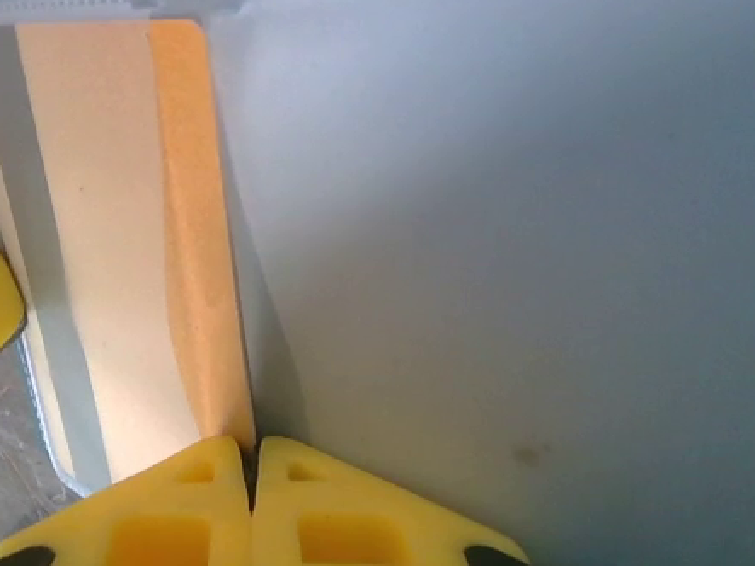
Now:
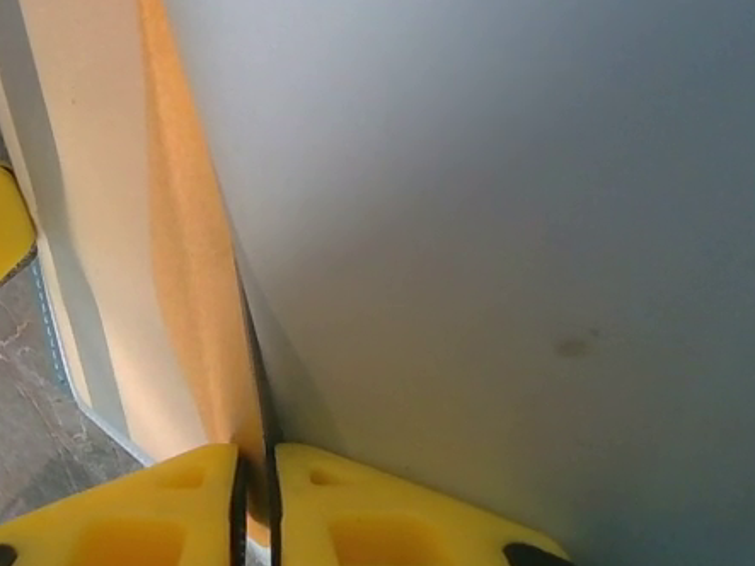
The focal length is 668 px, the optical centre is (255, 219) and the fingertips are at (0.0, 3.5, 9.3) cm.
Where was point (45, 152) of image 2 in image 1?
[43, 233]
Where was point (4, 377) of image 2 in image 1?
out of view
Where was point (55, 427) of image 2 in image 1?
[34, 488]
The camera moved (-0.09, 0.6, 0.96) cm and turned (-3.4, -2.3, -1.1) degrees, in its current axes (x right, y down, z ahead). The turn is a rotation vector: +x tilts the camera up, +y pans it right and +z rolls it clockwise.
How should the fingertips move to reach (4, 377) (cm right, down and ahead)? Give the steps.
In image 1: out of view, so can't triangulate
Depth ≈ 18.7 cm
Right of the camera = (x − centre x) × depth / focal length = (4 − 255) × 18.7 / 668 = -7.0 cm
Down from the camera = (y − centre y) × depth / focal length = (377 − 219) × 18.7 / 668 = 4.4 cm
From the fingertips = (right, down, depth) − fingertips = (-7.0, 4.4, 18.7) − (0.0, 3.5, 9.3) = (-7.0, 0.9, 9.4) cm
If I closed now, would that point be between the fingertips? no
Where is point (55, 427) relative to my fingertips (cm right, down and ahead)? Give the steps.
In image 1: (34, 488)
Lens distortion: small
Corrected for the turn = (34, 488) rotated by (3.4, 2.3, 1.1) degrees = (63, 436)
Parallax in y = 436 − 427 = 9 px, too small to triangulate
Depth ≈ 17.2 cm
Right of the camera = (x − centre x) × depth / focal length = (55 − 255) × 17.2 / 668 = -5.1 cm
Down from the camera = (y − centre y) × depth / focal length = (427 − 219) × 17.2 / 668 = 5.4 cm
From the fingertips = (right, down, depth) − fingertips = (-5.1, 5.4, 17.2) − (0.0, 3.5, 9.3) = (-5.1, 1.9, 7.9) cm
If I closed now, would that point be between the fingertips? no
